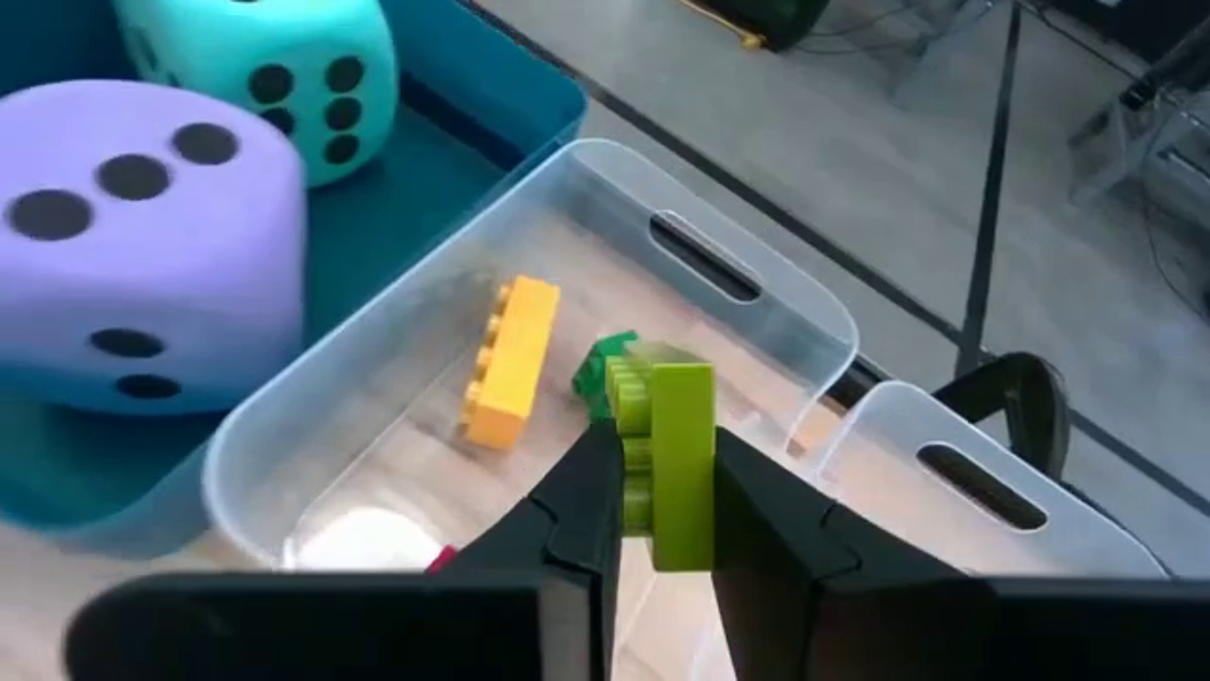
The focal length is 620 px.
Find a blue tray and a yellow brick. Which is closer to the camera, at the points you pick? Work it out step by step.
Blue tray: at (481, 104), depth ~ 32.0 cm
Yellow brick: at (505, 360), depth ~ 23.5 cm
Compare the depths: 23.5 < 32.0
Closer: yellow brick
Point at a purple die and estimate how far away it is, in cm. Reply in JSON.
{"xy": [131, 239], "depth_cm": 15.9}
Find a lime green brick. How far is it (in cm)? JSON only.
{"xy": [666, 460], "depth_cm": 9.1}
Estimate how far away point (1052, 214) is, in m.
2.56
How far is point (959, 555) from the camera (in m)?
0.29
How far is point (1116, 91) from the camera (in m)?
3.59
